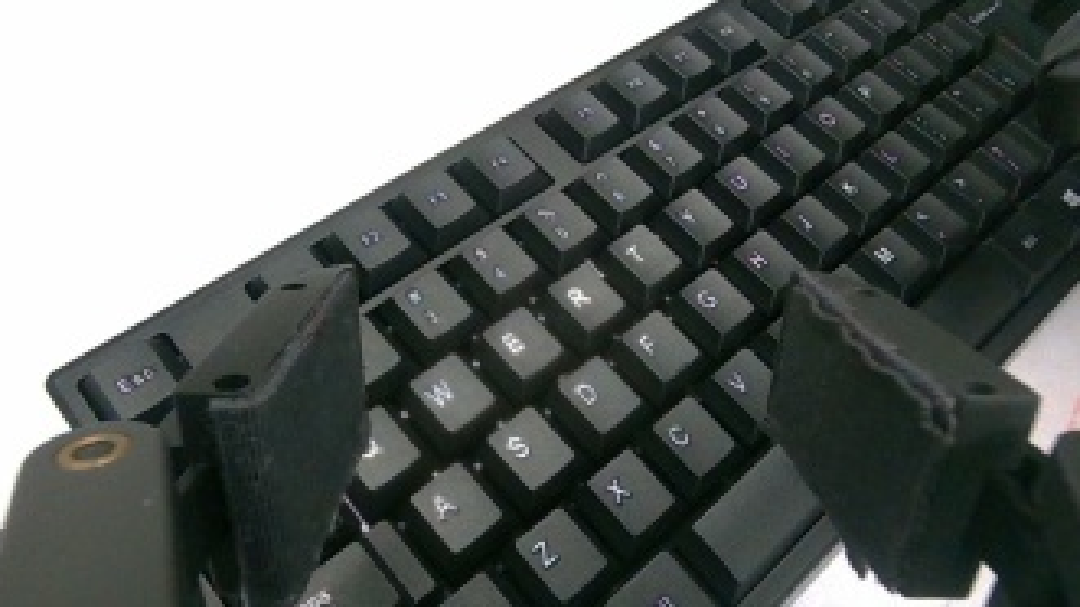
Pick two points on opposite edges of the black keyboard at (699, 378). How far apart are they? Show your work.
Physical size: about 13.1 cm
Endpoints: (538, 100), (811, 572)
Apparent size = sqrt((811 - 538)^2 + (572 - 100)^2) = 545 px
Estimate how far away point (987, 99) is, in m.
0.201
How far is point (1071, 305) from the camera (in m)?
0.198
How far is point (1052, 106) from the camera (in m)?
0.148
